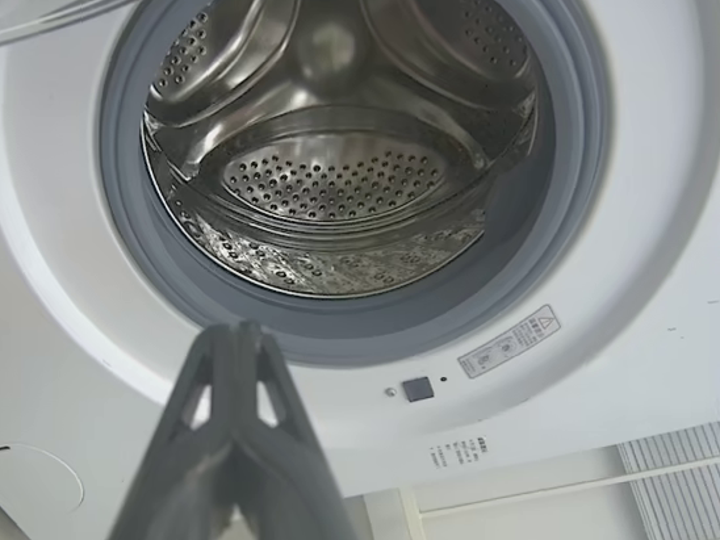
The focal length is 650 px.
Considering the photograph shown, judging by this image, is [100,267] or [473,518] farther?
[473,518]

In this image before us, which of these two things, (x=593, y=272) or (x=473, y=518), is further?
(x=473, y=518)

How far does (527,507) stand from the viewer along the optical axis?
189.3cm

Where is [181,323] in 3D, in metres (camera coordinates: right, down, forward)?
(-0.147, 0.044, 0.514)

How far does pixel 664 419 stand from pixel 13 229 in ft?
1.75

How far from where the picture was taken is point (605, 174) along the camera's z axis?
0.47 meters

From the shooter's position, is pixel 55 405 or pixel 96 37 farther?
pixel 55 405

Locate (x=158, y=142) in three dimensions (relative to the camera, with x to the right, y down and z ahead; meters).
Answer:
(-0.155, -0.099, 0.480)

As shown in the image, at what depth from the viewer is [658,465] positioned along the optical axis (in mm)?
1730

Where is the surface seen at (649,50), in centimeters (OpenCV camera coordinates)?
(17.3, -13.3, 42.8)

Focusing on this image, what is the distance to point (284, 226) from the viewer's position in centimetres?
53.7

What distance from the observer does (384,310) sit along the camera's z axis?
552 millimetres

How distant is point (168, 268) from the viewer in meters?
0.49

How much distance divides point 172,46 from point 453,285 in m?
0.28

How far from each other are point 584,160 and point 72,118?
0.35 metres

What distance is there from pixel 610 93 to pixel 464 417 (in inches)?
10.77

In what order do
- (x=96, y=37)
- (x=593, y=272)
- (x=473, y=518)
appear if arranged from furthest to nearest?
(x=473, y=518)
(x=593, y=272)
(x=96, y=37)

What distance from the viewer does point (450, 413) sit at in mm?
562

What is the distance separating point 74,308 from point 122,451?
15.6 centimetres

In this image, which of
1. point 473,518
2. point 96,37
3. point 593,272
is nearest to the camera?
point 96,37

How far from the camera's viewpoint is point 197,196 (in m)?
0.52

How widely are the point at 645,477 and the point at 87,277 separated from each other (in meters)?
1.69

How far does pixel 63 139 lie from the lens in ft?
1.45
